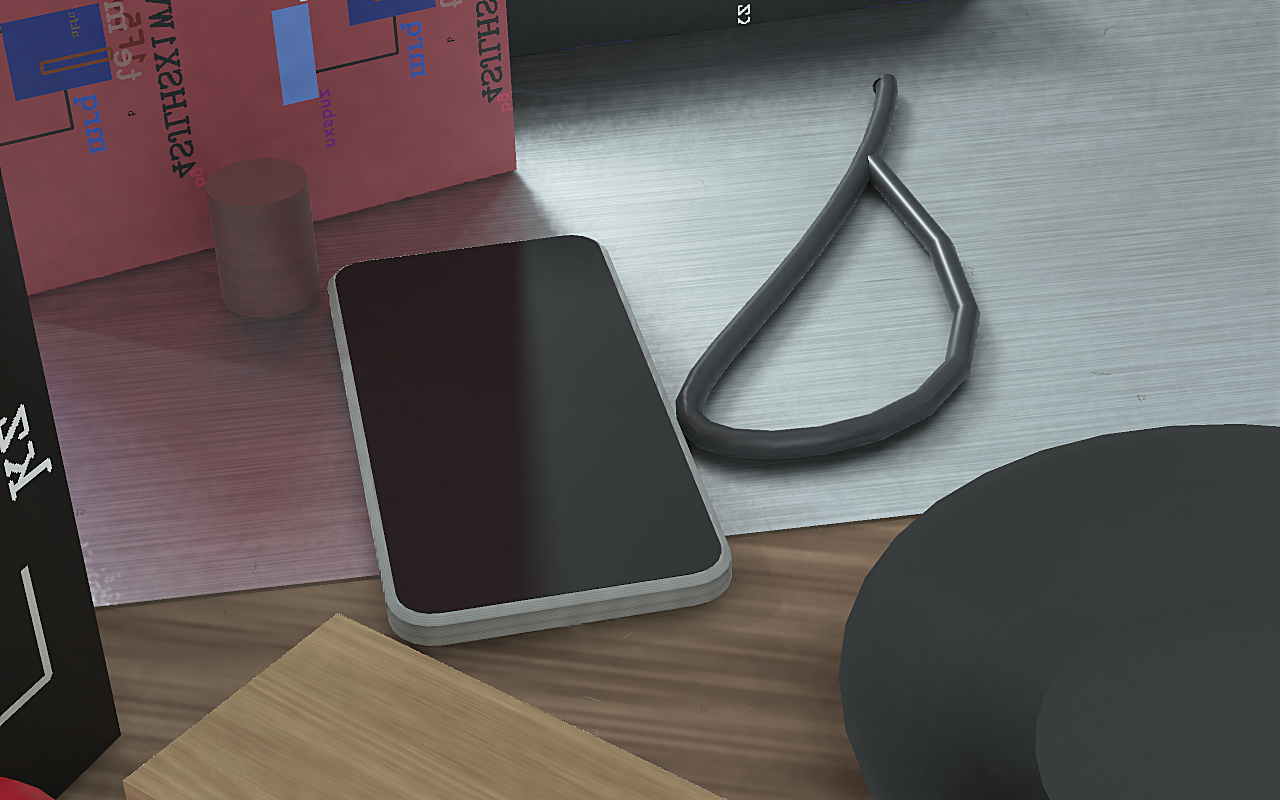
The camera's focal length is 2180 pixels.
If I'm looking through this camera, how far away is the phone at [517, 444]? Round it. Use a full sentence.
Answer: The phone at [517, 444] lies at roughly 48 cm from the camera.
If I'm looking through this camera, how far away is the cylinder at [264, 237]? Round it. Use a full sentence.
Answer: The cylinder at [264, 237] lies at roughly 53 cm from the camera.
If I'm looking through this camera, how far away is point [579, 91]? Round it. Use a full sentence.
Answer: Point [579, 91] lies at roughly 64 cm from the camera.
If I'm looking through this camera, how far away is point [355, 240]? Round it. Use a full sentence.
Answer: Point [355, 240] lies at roughly 57 cm from the camera.
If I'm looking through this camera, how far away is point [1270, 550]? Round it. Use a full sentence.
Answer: Point [1270, 550] lies at roughly 44 cm from the camera.
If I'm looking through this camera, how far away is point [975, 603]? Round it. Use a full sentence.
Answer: Point [975, 603] lies at roughly 42 cm from the camera.
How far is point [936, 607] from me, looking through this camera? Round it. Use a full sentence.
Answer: Point [936, 607] sits 42 cm from the camera.
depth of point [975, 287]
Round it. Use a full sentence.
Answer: From the lens, point [975, 287] is about 54 cm away.
